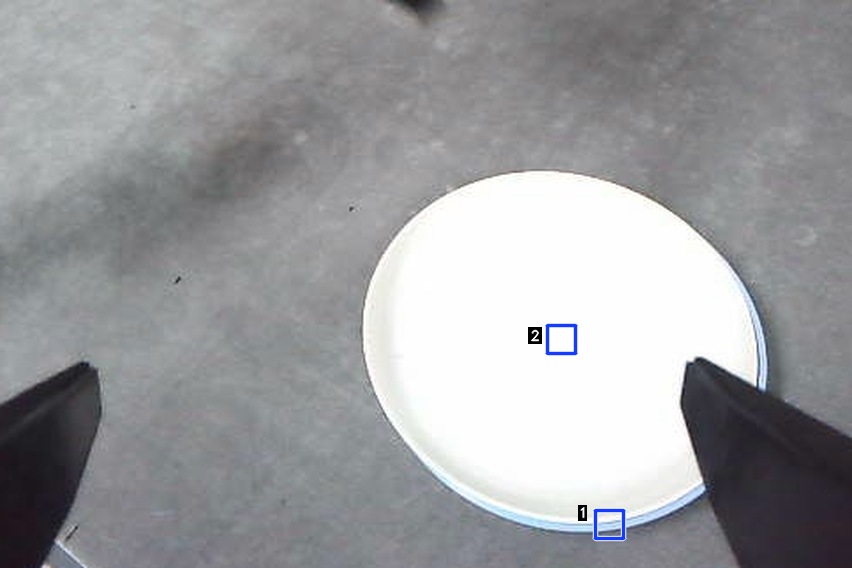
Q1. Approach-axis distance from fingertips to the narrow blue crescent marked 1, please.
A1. roughly 186 mm

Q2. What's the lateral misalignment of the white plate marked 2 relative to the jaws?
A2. right by 96 mm

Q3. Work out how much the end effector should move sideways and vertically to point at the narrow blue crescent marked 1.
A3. right by 101 mm; down by 205 mm

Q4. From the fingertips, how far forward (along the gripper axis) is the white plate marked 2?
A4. roughly 282 mm

